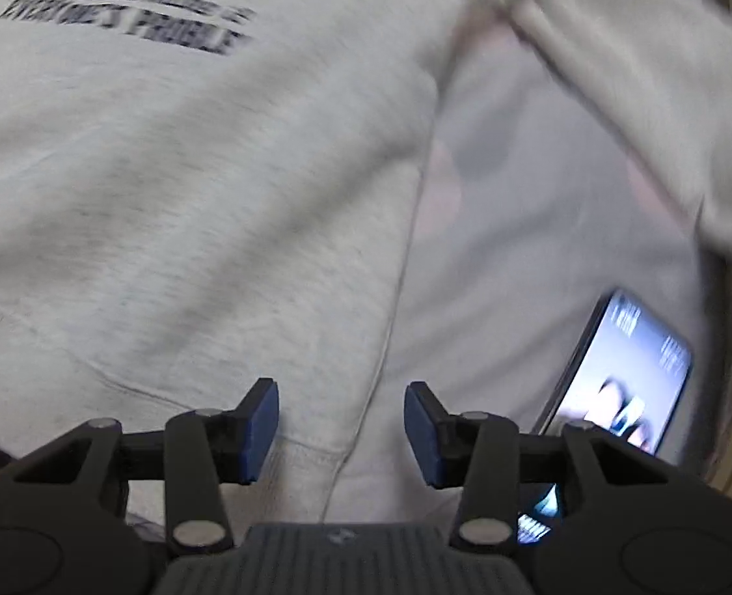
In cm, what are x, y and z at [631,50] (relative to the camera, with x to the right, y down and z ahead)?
(22.1, -19.9, 32.0)

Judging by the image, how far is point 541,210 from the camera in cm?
26.2

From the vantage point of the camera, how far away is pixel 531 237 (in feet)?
0.840

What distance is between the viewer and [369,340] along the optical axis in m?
0.226

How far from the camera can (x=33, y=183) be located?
0.668 feet

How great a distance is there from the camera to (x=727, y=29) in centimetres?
28.0

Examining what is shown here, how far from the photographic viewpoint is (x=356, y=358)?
0.223 metres

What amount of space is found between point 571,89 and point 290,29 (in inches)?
7.53

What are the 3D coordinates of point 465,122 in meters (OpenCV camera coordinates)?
(0.059, -0.102, 0.269)

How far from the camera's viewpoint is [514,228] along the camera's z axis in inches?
10.06

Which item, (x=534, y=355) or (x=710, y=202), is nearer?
(x=534, y=355)

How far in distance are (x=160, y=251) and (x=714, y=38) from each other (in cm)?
44.1

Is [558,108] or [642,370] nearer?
[642,370]

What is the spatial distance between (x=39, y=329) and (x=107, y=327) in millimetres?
37

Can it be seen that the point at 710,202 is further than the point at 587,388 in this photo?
Yes

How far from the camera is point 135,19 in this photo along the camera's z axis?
246mm

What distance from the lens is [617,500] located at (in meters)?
0.061

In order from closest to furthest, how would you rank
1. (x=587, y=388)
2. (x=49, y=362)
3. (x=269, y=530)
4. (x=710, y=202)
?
(x=269, y=530), (x=49, y=362), (x=587, y=388), (x=710, y=202)

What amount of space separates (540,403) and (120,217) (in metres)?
0.227

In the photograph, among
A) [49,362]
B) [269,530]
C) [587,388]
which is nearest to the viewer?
[269,530]

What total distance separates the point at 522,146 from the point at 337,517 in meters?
0.228

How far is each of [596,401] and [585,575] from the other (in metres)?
0.204

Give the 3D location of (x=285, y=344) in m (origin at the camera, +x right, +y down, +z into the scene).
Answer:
(-0.036, 0.021, 0.216)
